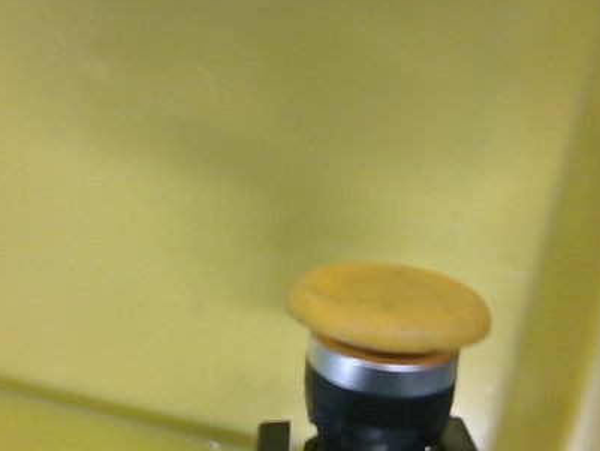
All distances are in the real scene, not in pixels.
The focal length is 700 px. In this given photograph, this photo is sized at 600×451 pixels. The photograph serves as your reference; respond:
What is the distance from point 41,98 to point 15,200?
33mm

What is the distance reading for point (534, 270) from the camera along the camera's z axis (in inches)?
8.03

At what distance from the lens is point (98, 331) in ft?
0.74

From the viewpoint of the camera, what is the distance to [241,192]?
8.45 inches

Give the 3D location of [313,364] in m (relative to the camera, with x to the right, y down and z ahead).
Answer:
(0.003, 0.027, 0.137)

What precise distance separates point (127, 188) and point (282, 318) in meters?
0.06

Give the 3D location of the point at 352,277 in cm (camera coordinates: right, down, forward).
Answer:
(1.1, 1.1, 14.6)

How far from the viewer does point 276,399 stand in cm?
22.5

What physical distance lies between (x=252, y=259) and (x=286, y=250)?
0.01 metres

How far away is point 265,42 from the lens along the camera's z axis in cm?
20.6

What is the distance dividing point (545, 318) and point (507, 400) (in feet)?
0.09

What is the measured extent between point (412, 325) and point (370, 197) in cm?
8.7

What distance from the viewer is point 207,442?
22.5 centimetres

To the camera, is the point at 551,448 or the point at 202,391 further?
the point at 202,391

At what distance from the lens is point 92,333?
0.23 m

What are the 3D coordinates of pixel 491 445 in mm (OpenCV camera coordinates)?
(59, 67, 214)

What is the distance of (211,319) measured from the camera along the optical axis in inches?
8.76

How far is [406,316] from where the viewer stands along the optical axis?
13.1 cm

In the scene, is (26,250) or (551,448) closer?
(551,448)

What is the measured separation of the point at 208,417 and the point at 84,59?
12.0 cm
